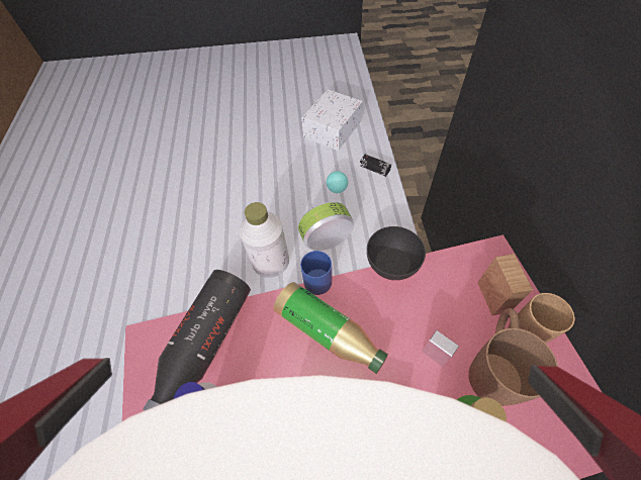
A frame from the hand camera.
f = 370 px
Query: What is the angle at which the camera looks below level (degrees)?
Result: 57
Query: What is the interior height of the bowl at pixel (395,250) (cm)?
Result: 3.8
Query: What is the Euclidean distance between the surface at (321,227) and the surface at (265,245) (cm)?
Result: 9.0
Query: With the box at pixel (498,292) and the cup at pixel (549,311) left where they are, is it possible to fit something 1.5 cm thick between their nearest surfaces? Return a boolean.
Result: false
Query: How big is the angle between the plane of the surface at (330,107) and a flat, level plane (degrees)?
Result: 0
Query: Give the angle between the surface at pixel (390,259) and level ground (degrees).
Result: 0
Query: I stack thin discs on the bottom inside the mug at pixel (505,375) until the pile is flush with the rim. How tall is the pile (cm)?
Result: 8.4
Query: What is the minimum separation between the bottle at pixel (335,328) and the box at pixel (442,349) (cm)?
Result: 5.1
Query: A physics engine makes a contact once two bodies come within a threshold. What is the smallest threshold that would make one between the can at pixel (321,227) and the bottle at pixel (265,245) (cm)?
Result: 2.6
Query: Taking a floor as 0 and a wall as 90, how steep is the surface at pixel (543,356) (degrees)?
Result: 89
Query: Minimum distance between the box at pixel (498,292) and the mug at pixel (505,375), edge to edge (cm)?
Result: 1.2
